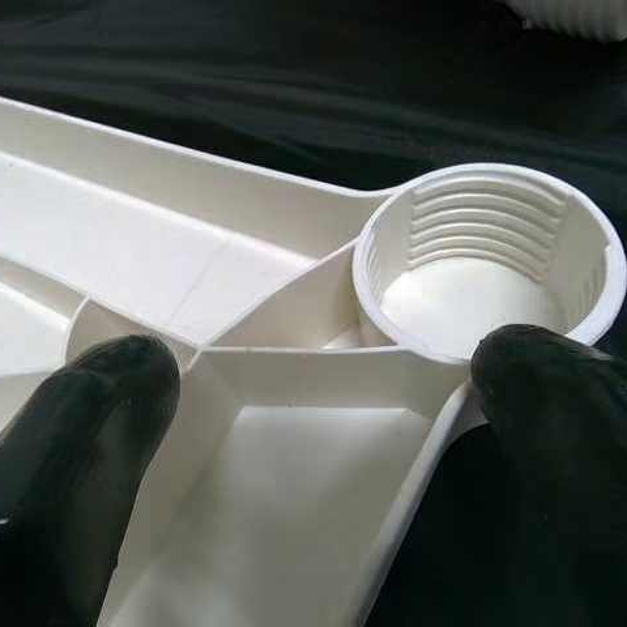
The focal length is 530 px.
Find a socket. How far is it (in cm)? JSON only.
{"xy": [485, 281], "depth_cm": 13.8}
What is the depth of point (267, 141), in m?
0.204
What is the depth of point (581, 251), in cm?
12.2
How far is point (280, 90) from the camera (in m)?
0.219
